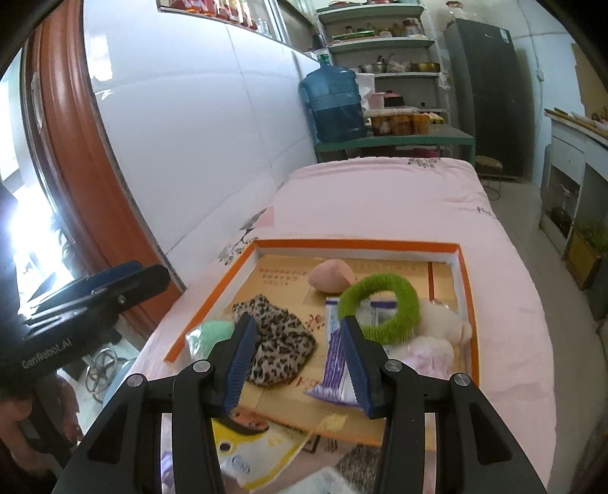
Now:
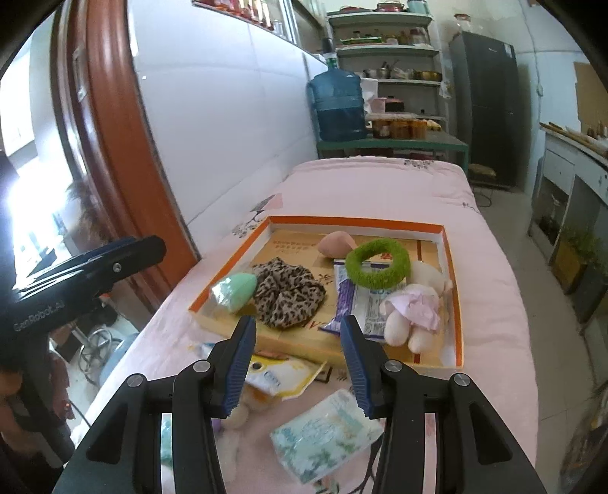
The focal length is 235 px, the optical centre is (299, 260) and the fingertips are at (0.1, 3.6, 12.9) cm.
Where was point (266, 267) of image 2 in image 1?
[247, 309]
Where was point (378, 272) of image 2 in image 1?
[379, 320]
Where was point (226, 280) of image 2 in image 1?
[198, 330]
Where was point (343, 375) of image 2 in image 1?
[332, 444]
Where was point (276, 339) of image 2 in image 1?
[255, 402]
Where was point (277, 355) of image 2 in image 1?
[255, 423]
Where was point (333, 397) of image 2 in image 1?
[316, 477]
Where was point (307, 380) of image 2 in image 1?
[287, 456]
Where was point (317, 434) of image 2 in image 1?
out of view
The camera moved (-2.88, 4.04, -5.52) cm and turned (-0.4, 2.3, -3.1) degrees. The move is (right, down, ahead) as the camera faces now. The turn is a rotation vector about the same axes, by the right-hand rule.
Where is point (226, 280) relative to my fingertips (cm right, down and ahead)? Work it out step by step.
Same point in image 1: (198, 330)
Lens distortion: too large to triangulate
Depth by eye ≈ 27.2 cm
Right of the camera ≈ -8.8 cm
Down from the camera ≈ 2.4 cm
Offset = (right, down, depth) - fingertips = (-8.8, 2.4, 27.2) - (0.1, 3.6, 12.9) = (-8.9, -1.2, 14.3) cm
Between the fingers? no
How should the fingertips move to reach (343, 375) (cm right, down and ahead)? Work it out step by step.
Same point in image 1: (332, 444)
Lens distortion: too large to triangulate
Depth by eye ≈ 20.3 cm
Right of the camera ≈ 4.2 cm
Down from the camera ≈ 11.0 cm
Offset = (right, down, depth) - fingertips = (4.2, 11.0, 20.3) - (0.1, 3.6, 12.9) = (4.1, 7.4, 7.4) cm
Between the fingers? no
